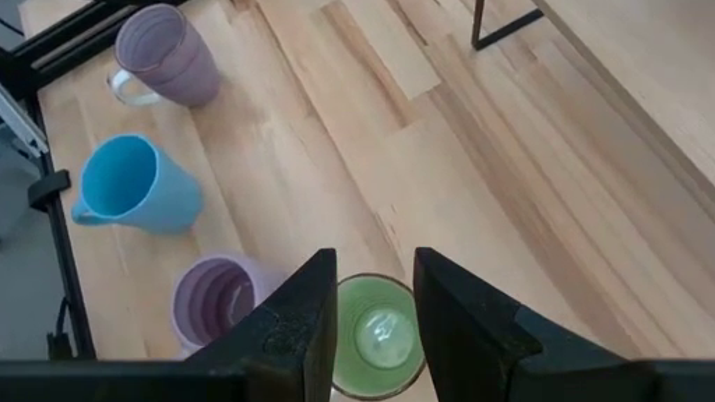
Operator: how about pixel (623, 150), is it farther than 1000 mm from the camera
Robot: nope
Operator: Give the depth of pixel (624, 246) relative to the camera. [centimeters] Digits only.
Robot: 41.2
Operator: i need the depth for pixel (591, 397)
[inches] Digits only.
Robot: 1.8
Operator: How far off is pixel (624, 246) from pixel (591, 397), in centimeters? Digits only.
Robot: 42.5
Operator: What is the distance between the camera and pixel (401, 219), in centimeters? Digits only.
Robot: 45.8
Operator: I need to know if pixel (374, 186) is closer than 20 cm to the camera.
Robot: nope
